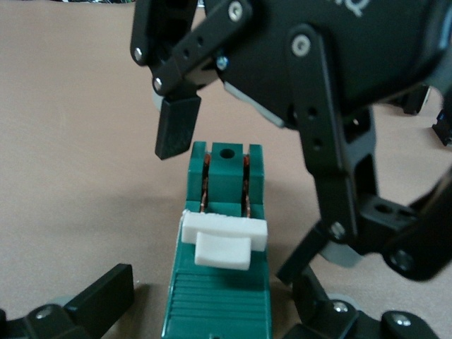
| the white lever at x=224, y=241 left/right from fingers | right by 0.9cm |
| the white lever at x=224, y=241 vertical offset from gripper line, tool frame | up by 3.7cm |
